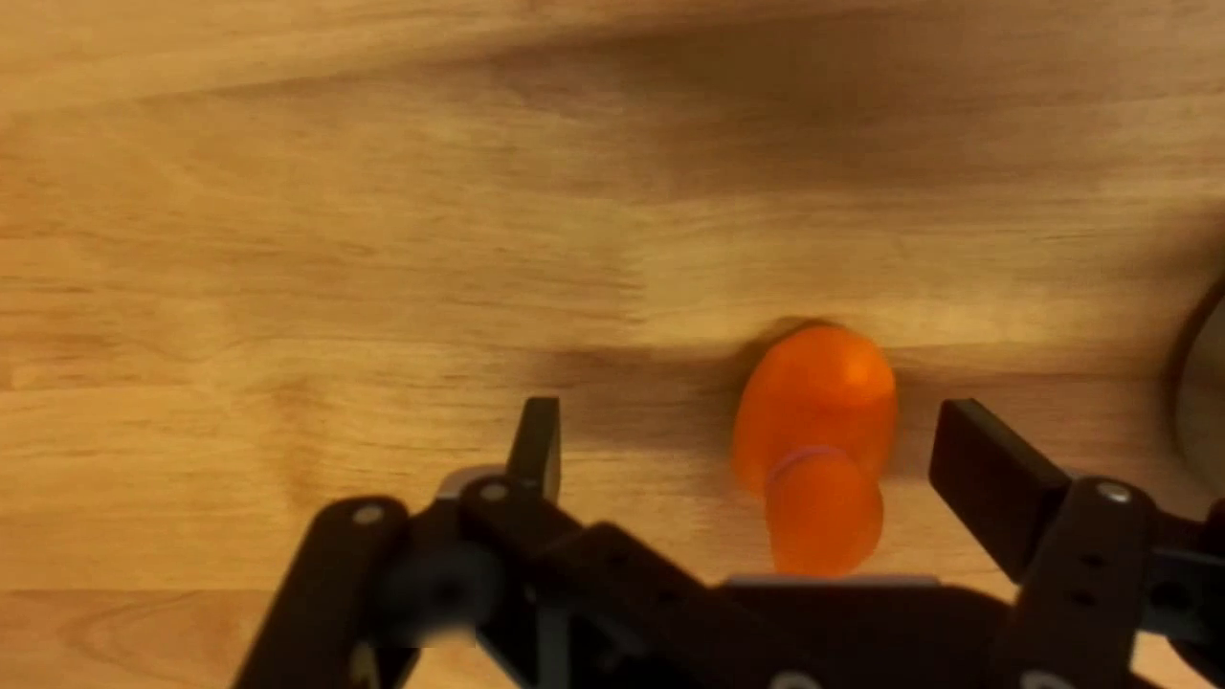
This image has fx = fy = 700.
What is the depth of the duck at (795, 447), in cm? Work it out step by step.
Real size: about 3.5 cm
Opposite edges: (732, 438), (887, 460)
Size in pixels = sqrt((887 - 732)^2 + (460 - 438)^2) = 157 px
Distance from the camera = focal length * real size / size in pixels = 700 * 3.5 / 157 = 15.6 cm
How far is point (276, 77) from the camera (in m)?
0.165
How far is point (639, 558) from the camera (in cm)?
9.1
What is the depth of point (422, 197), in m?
0.173
